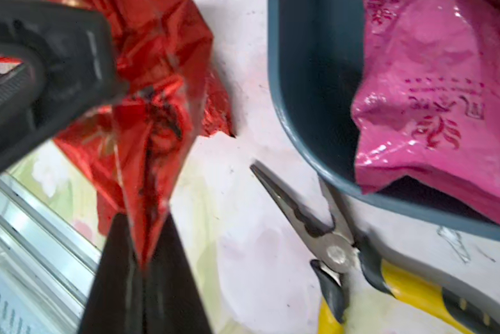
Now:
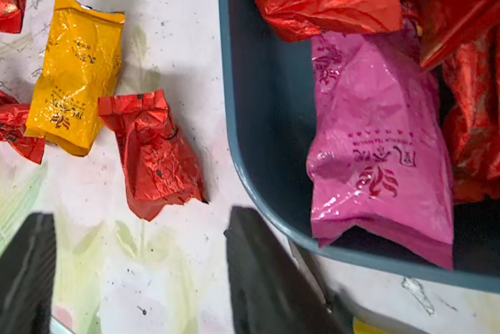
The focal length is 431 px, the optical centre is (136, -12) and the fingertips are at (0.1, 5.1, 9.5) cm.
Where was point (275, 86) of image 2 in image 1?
[319, 24]
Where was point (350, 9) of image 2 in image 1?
out of view
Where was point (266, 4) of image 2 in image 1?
out of view
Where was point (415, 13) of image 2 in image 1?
out of view
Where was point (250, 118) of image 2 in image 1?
[291, 56]
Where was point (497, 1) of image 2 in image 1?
out of view
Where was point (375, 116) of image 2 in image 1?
[440, 62]
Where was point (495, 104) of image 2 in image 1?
out of view
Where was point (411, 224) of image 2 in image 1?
[471, 178]
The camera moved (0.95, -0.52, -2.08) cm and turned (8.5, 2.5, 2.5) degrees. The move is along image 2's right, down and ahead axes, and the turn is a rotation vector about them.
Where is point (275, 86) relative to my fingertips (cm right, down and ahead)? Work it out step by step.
In image 1: (319, 24)
Lens distortion: small
Without the rotation = (319, 24) rotated by (-8.5, -2.5, -2.5) degrees = (304, 81)
Shift in x = 304 - 275 = 29 px
Pixels from centre = 304 - 136 = 168 px
Depth = (focal length × move right - pixels from centre × move ahead) / shift = (431 × 0.95 - 168 × (-2.08)) / 29 = (409.45 - (-349.44)) / 29 = 758.89 / 29 = 26.2 cm
Right of the camera ≈ 8.5 cm
Down from the camera ≈ 5.6 cm
From the fingertips = (right, down, depth) - fingertips = (8.5, 5.6, 26.2) - (0.1, 5.1, 9.5) = (8.4, 0.5, 16.7) cm
Between the fingers? no
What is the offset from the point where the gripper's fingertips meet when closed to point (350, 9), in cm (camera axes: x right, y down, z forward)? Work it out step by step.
In image 1: out of view, so can't triangulate
Estimated depth ≈ 19.8 cm
Right of the camera = (x - centre x) × depth / focal length = (350 - 136) × 19.8 / 431 = 9.8 cm
Down from the camera = (y - centre y) × depth / focal length = (9 - (-12)) × 19.8 / 431 = 1.0 cm
From the fingertips = (right, down, depth) - fingertips = (9.8, 1.0, 19.8) - (0.1, 5.1, 9.5) = (9.7, -4.1, 10.3) cm
Between the fingers? no
